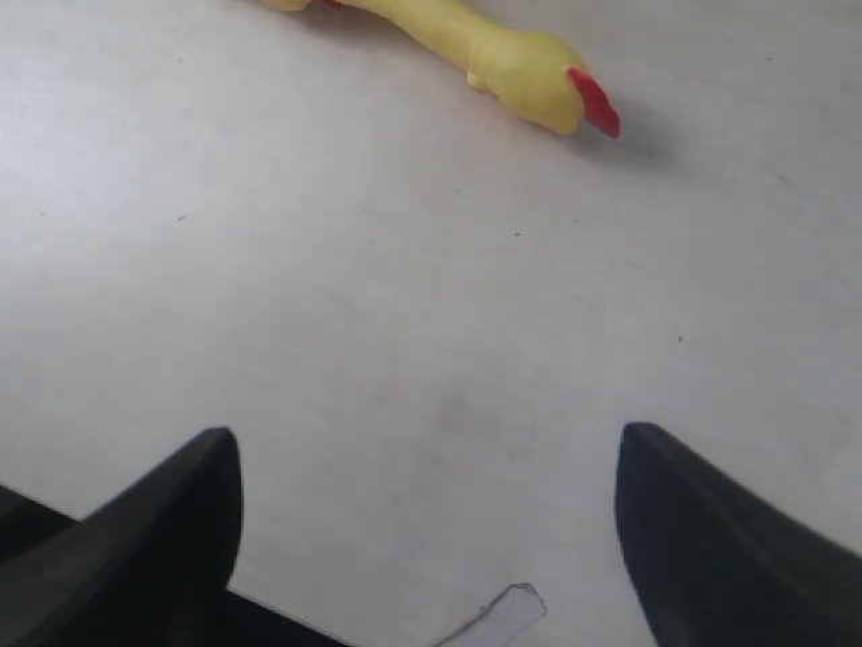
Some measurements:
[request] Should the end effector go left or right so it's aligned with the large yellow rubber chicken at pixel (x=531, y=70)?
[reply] right
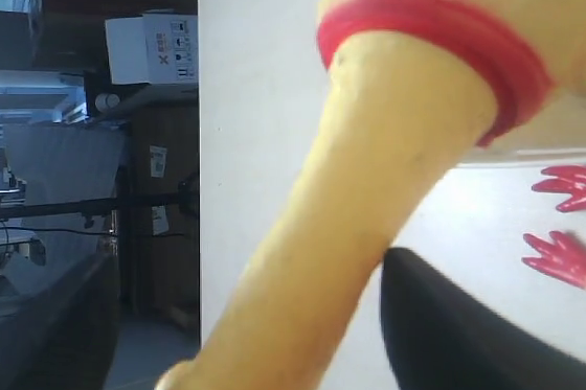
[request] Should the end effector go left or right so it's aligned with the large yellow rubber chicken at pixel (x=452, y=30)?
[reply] right
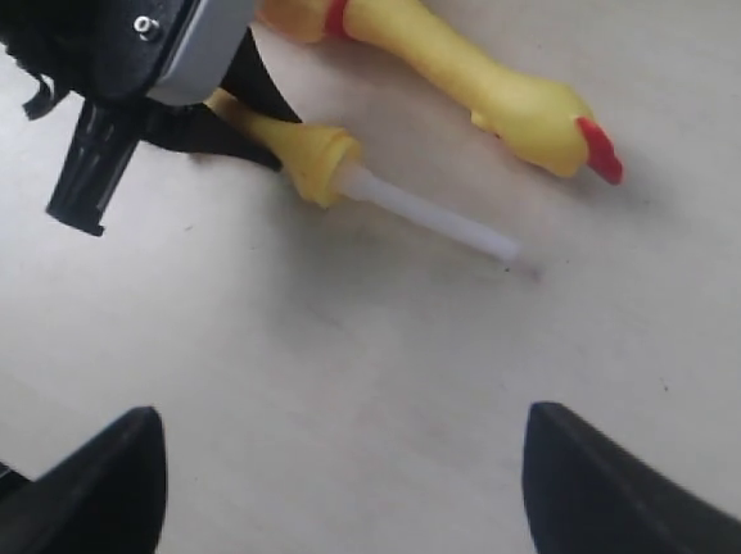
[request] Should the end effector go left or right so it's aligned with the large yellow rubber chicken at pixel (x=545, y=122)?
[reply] right
